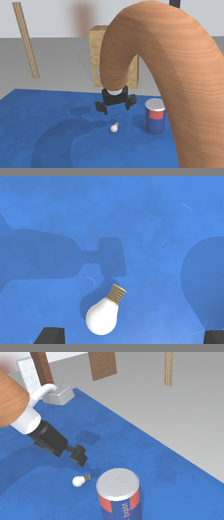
1. What distance is there between the bulb seen at (105, 312) and point (205, 283), in mm? Answer in JSON.
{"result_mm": 100}
2. quick check: point (154, 204) or the bulb seen at (105, 312) closer to cam? Answer in JSON.
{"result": "bulb seen at (105, 312)"}
3. What distance is point (173, 257) from the camera at, in mm? Answer in JSON.
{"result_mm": 222}
